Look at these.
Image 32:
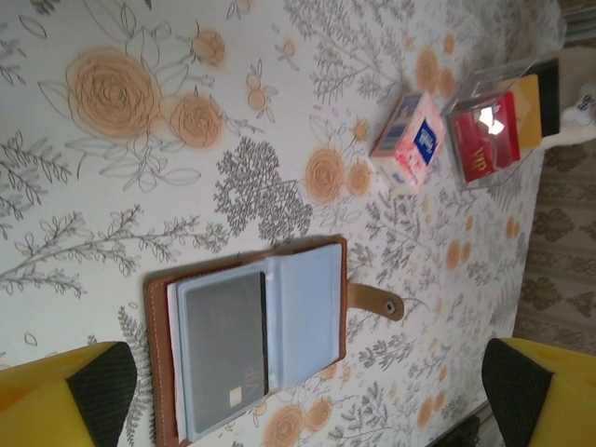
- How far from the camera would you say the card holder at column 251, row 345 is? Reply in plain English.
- 22.6 centimetres.
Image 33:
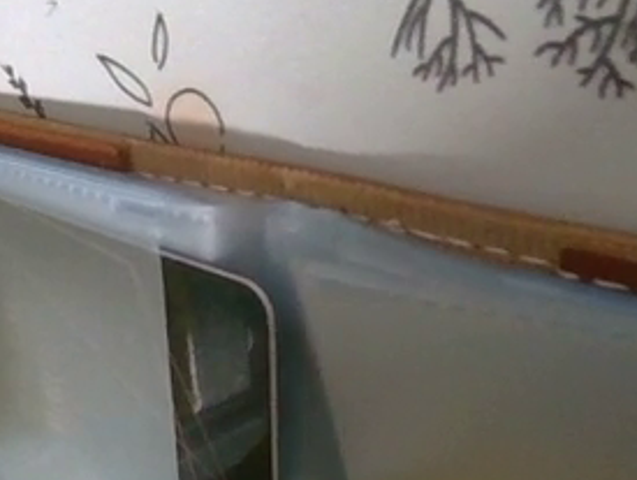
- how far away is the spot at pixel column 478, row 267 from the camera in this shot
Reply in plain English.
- It's roughly 7.1 centimetres from the lens.
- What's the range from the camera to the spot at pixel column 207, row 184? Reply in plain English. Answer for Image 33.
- It's 8.6 centimetres away.
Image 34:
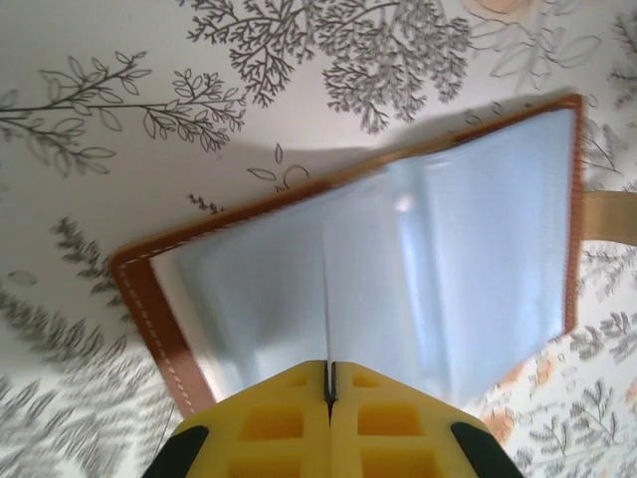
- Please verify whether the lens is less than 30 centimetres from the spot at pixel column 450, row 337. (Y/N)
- Y
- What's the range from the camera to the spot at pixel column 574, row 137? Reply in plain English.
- About 14.4 centimetres.
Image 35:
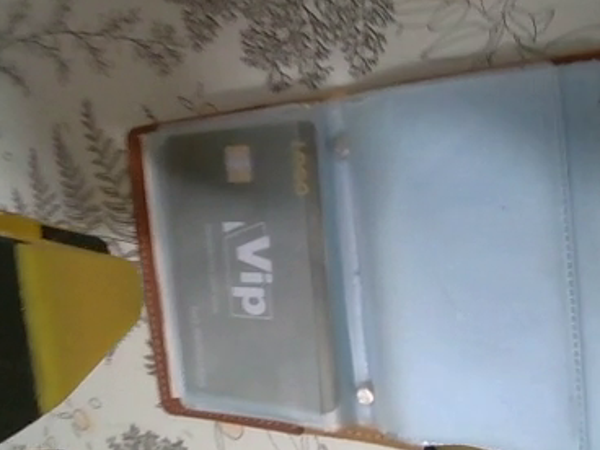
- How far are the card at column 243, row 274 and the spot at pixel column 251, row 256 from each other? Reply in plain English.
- approx 0.7 centimetres
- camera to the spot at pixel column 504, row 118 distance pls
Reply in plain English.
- It's 15.6 centimetres away.
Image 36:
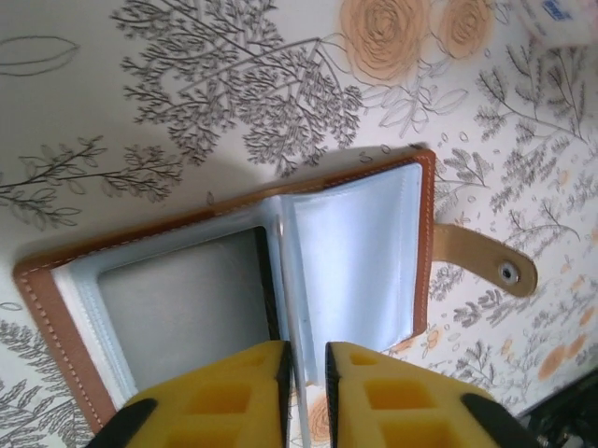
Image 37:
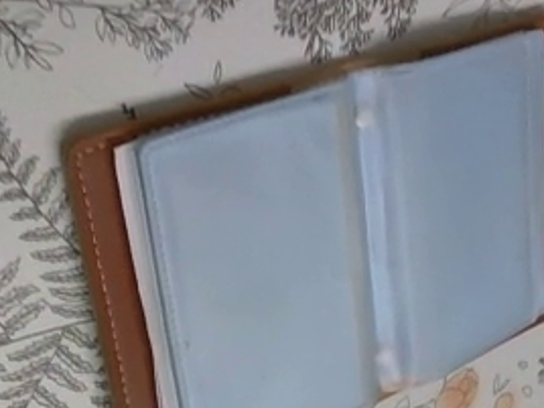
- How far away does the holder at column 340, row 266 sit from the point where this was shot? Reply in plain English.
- I'd estimate 21.0 centimetres.
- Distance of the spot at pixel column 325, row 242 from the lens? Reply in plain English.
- About 20.5 centimetres from the camera.
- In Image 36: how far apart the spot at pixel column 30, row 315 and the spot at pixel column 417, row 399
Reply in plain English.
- Roughly 11.2 centimetres in a straight line.
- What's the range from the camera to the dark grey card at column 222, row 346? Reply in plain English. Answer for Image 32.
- 21.0 centimetres or so.
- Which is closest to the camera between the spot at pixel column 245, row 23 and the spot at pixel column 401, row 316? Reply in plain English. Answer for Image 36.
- The spot at pixel column 245, row 23 is the nearer one.
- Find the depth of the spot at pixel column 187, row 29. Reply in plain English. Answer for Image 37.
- Looks like 17.9 centimetres.
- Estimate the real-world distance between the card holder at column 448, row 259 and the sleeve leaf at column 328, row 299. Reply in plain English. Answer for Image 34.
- I'd say 4.5 centimetres.
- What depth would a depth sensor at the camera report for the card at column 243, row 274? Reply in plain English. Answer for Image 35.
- Around 19.6 centimetres.
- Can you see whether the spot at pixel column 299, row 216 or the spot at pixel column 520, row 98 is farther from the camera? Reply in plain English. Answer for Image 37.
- The spot at pixel column 520, row 98 is deeper.
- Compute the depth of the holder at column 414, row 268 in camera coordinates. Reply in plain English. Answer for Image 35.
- Looks like 17.1 centimetres.
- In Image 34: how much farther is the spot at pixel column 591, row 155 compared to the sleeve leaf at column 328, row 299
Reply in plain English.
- Just about 3.5 centimetres.
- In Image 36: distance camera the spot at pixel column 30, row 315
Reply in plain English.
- About 10.9 centimetres from the camera.
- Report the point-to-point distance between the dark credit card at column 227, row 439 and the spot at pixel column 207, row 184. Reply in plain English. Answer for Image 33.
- Looks like 2.6 centimetres.
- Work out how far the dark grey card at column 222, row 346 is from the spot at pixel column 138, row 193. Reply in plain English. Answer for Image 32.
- My estimate is 9.9 centimetres.
